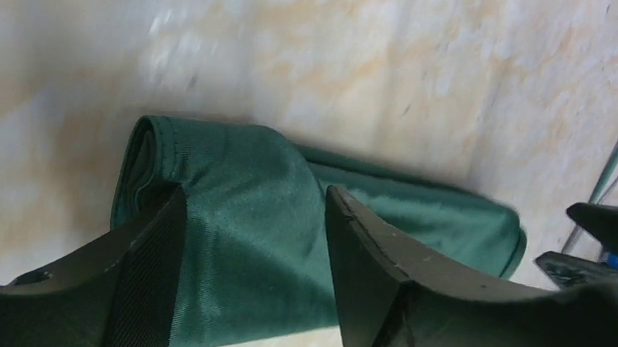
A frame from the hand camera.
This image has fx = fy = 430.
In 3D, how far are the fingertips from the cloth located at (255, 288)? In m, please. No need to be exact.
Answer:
0.05
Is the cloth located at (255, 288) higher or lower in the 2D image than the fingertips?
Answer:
lower
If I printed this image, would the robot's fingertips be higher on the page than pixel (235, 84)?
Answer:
no
